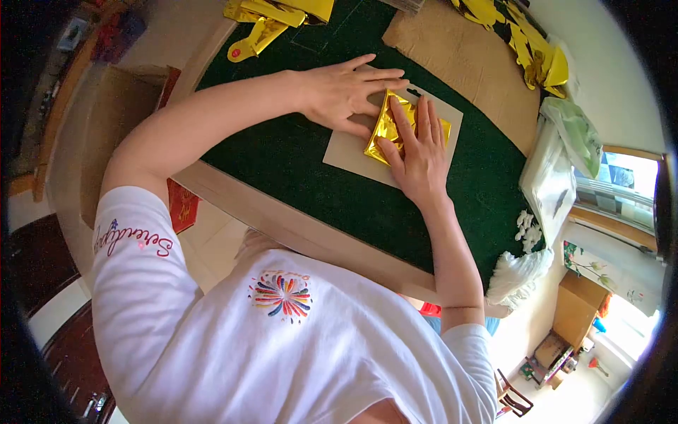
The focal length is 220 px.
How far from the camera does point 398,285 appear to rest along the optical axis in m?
0.33

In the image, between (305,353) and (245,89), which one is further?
(245,89)

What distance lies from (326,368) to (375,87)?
32.7cm

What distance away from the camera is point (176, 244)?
0.488 ft

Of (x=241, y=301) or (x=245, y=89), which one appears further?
(x=245, y=89)

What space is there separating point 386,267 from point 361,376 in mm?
190

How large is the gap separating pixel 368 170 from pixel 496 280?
1.193ft

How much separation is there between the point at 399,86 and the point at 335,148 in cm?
13.5

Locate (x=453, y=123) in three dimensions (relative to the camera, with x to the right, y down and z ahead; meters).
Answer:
(0.185, -0.141, 0.301)

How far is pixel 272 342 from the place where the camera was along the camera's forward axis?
5.44 inches

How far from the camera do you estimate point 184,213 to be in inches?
19.13

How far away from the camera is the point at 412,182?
277 millimetres

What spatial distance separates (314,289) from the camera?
22.6 cm

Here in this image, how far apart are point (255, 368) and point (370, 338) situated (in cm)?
13.2

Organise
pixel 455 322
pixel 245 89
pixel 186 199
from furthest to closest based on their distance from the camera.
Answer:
1. pixel 186 199
2. pixel 455 322
3. pixel 245 89

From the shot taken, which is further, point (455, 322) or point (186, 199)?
point (186, 199)

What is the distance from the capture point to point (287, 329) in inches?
6.28

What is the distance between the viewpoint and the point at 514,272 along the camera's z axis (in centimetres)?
33.5

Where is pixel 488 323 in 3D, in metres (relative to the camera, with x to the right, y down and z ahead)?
(0.653, 0.506, 0.693)

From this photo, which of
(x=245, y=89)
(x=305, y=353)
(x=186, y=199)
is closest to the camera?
(x=305, y=353)

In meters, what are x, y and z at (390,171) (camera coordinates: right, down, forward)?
(0.069, -0.053, 0.294)

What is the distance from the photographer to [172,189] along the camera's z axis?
0.42 metres

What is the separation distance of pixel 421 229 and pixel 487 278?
0.23 m
